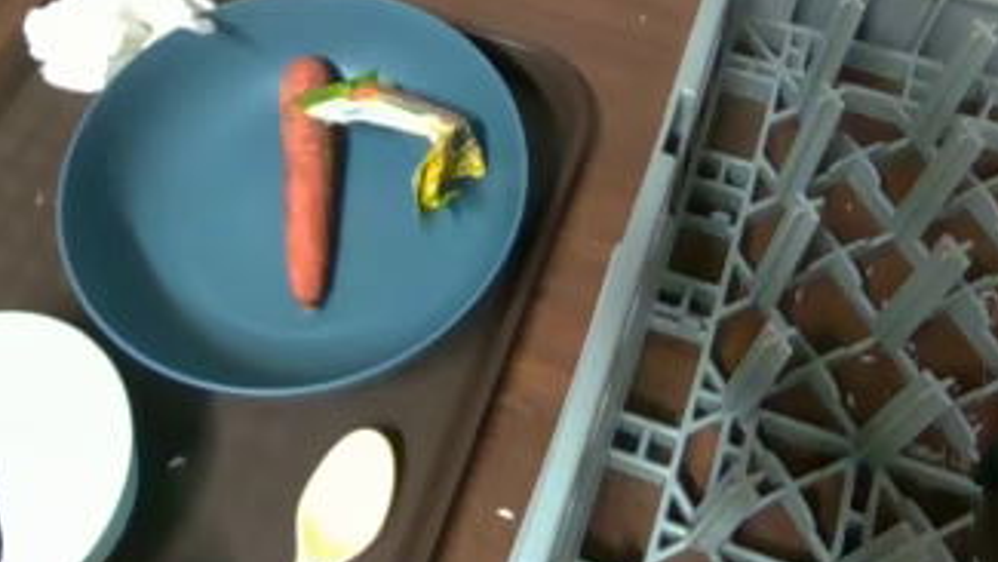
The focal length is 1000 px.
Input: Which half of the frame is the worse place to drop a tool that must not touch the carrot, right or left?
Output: left
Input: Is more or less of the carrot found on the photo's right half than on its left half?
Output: less
